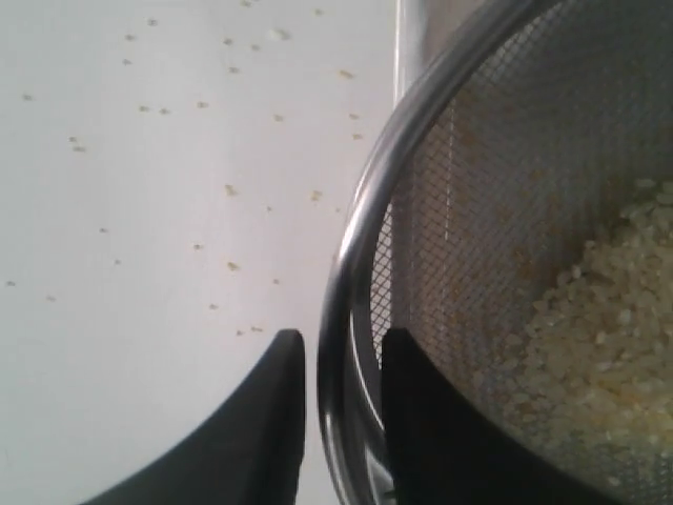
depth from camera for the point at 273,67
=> 15.1 cm
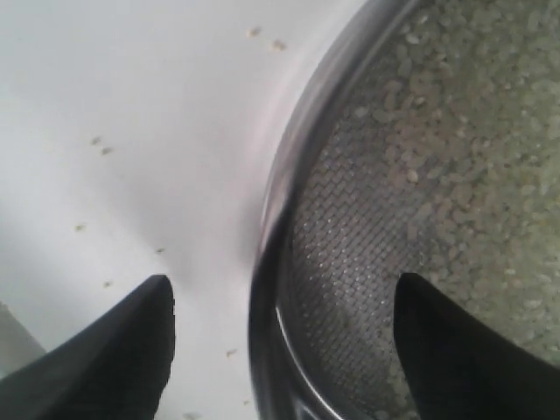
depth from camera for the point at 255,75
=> 11.7 cm
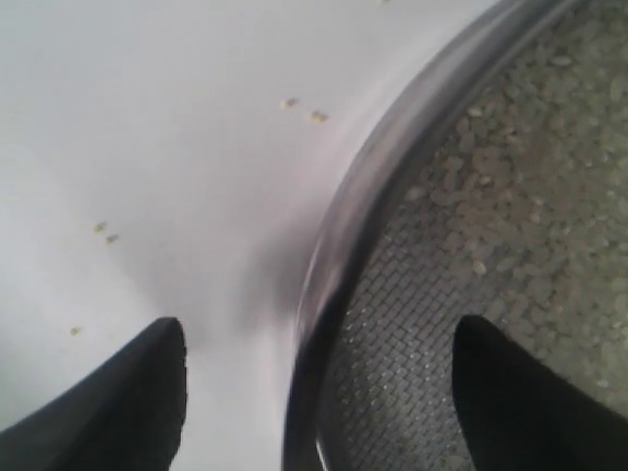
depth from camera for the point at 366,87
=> 12.0 cm
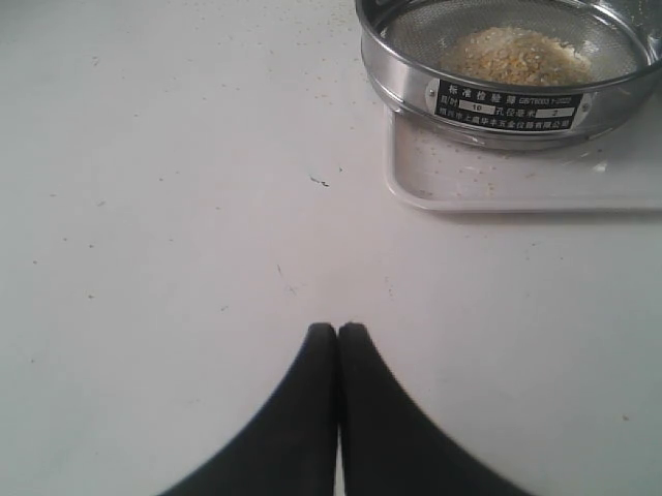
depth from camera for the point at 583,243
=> 26.8 cm
